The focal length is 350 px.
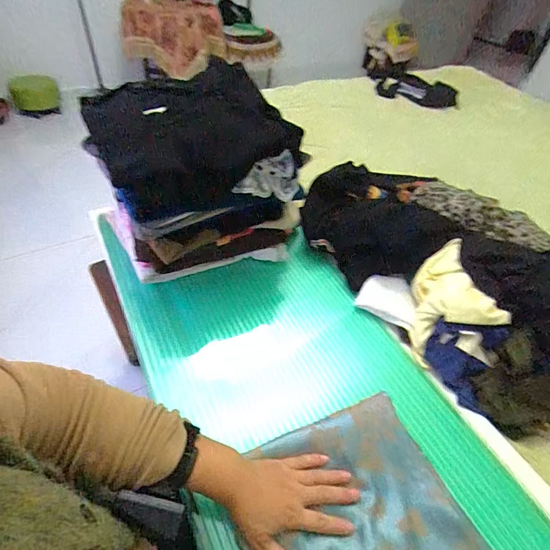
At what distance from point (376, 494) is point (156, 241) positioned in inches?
18.54

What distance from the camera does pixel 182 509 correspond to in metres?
0.359

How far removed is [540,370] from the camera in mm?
549

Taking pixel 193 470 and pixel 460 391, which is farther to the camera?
pixel 460 391

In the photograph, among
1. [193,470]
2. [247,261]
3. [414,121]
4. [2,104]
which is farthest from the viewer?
[2,104]

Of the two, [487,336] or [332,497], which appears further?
[487,336]

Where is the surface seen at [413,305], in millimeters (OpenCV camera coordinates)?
(255, 56, 640)

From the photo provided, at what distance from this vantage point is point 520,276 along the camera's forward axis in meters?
0.593

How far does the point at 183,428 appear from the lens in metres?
0.379

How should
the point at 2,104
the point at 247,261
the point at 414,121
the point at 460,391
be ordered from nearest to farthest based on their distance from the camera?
1. the point at 460,391
2. the point at 247,261
3. the point at 414,121
4. the point at 2,104

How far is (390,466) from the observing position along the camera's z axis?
1.511 feet

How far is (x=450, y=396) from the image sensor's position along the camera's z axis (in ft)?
1.856

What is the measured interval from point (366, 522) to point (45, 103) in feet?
6.840

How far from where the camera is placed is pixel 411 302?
2.107ft

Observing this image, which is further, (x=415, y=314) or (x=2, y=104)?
(x=2, y=104)

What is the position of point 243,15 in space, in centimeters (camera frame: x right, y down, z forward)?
(-14.5, -119.5, 160.5)

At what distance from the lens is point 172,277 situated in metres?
0.661

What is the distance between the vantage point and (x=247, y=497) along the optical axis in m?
0.384

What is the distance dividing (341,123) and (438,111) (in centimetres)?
39.5

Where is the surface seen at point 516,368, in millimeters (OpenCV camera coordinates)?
(388, 150, 559)

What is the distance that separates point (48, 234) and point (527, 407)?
1.769 m

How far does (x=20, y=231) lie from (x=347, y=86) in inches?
59.33

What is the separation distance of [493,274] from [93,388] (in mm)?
632
